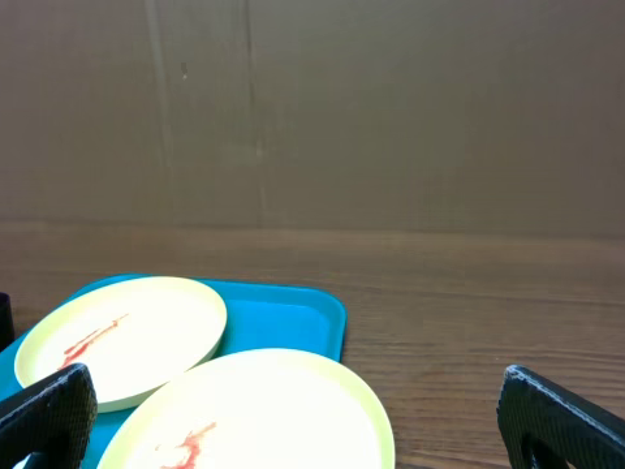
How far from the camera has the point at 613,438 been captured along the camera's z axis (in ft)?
0.211

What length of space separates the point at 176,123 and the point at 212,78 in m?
0.087

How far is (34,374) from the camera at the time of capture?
0.346 metres

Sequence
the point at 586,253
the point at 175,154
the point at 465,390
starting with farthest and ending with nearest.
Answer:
the point at 175,154
the point at 586,253
the point at 465,390

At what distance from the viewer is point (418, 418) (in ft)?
1.024

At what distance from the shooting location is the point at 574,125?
1.731 ft

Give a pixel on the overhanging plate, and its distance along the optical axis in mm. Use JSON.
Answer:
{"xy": [259, 412], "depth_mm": 309}

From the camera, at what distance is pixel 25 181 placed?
687mm

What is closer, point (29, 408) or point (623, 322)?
point (29, 408)

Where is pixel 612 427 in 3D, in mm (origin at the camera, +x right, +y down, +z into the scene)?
(46, 30, 67)

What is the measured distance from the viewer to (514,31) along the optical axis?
0.500 meters

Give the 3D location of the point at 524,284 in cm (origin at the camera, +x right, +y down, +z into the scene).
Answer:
(23.2, 5.5, 47.3)

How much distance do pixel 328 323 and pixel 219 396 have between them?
13.2cm

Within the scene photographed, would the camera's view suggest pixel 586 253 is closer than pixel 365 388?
No

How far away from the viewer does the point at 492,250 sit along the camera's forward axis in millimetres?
550

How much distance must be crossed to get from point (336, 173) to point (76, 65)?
412 mm

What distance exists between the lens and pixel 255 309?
0.440 m

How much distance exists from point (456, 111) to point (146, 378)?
46.8 cm
